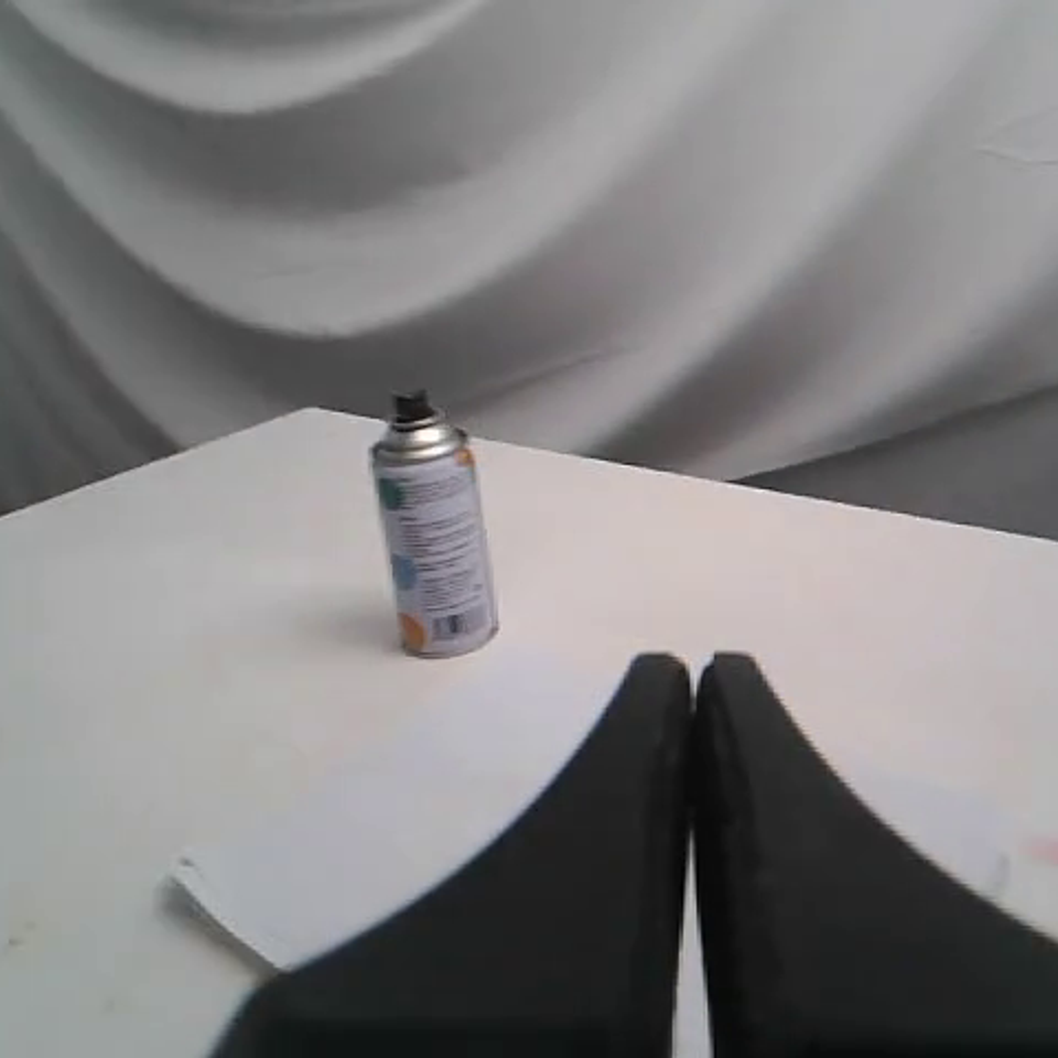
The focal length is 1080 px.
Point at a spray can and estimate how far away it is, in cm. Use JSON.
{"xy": [422, 461], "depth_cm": 61.5}
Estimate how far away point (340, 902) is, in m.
0.47
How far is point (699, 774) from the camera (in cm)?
10.0
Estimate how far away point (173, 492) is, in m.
0.98
